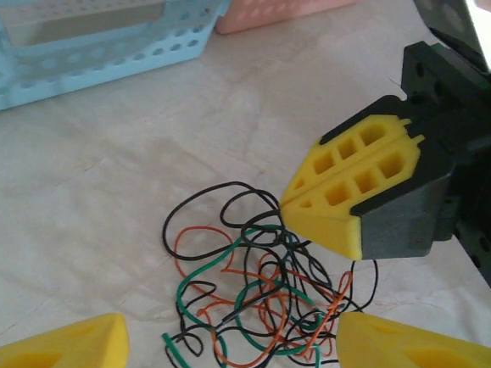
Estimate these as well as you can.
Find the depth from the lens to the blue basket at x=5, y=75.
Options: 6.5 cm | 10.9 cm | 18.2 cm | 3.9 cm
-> 18.2 cm
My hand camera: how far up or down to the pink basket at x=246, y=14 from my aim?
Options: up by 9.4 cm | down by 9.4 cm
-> up by 9.4 cm
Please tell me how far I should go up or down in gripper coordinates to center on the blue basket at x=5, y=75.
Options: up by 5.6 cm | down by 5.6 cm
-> up by 5.6 cm
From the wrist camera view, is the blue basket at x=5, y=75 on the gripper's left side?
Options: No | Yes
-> Yes
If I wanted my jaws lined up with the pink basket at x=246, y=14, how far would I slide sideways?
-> right by 1.4 cm
